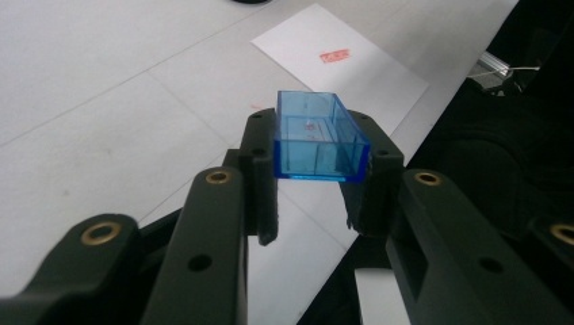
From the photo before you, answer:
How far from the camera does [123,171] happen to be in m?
0.184

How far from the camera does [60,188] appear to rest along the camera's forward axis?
170 millimetres

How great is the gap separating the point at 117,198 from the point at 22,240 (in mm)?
48

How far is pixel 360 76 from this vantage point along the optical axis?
0.275m

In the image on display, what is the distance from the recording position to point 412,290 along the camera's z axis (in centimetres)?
7.1

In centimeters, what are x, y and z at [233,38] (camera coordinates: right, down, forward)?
(-4.7, -11.0, 26.2)

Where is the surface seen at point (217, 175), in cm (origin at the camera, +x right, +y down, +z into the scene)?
(-1.9, 0.4, 8.0)

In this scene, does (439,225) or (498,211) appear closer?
(439,225)

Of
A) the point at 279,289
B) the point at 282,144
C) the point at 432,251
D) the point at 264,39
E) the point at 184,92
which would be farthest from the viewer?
the point at 264,39

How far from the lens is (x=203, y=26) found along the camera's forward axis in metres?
0.260

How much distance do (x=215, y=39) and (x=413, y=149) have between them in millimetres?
195

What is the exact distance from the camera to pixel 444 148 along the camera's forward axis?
0.265 meters

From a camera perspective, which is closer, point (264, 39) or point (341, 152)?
point (341, 152)

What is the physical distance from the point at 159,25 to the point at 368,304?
285mm

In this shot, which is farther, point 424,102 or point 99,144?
point 424,102

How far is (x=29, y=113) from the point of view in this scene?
7.36 inches

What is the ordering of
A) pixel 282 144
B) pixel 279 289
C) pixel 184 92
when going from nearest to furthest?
pixel 282 144 < pixel 279 289 < pixel 184 92

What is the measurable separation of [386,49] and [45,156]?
0.304 m

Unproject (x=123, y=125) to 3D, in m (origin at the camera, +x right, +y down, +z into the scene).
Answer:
(-0.110, -0.025, 0.198)

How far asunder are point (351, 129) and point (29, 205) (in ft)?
0.594

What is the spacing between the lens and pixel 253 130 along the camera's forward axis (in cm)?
10.1

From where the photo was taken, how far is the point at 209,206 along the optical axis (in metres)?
0.067
